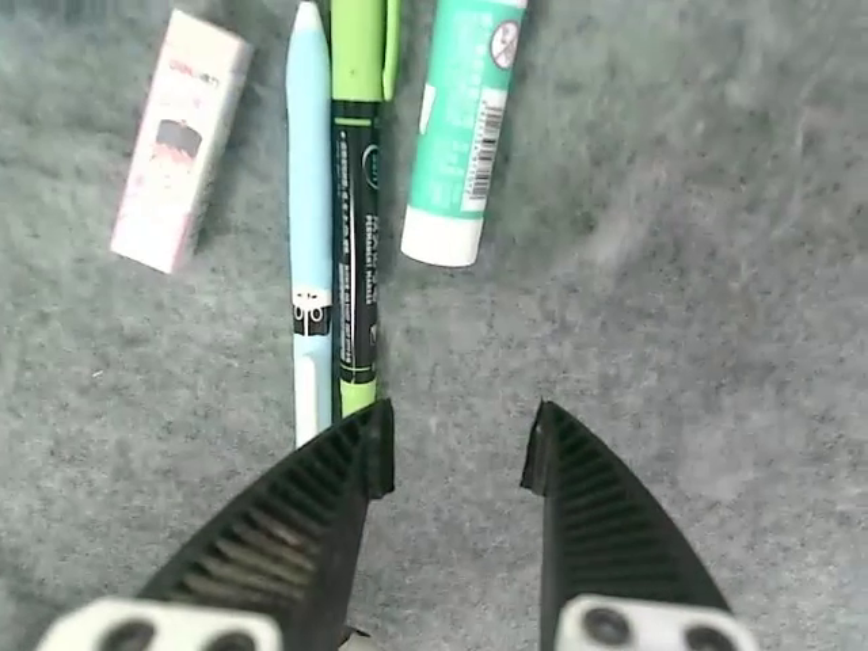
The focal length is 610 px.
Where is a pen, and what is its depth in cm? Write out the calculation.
Location: (308, 94)
Opposite edges: (289, 223), (332, 223)
Apparent size = 332 − 289 = 43 px
Physical size ≈ 1.1 cm
Depth = focal length × physical size ÷ apparent size = 610 × 1.1 ÷ 43 = 15.6 cm
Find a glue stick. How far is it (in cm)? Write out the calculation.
Location: (475, 41)
Opposite edges: (419, 120), (497, 136)
Apparent size = √((497 − 419)² + (136 − 120)²) = 80 px
Physical size ≈ 1.9 cm
Depth = focal length × physical size ÷ apparent size = 610 × 1.9 ÷ 80 = 14.5 cm
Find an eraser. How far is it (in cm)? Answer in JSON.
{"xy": [204, 61], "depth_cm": 14.1}
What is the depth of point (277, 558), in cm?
8.8
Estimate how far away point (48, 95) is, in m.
0.16
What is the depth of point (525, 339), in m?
0.18
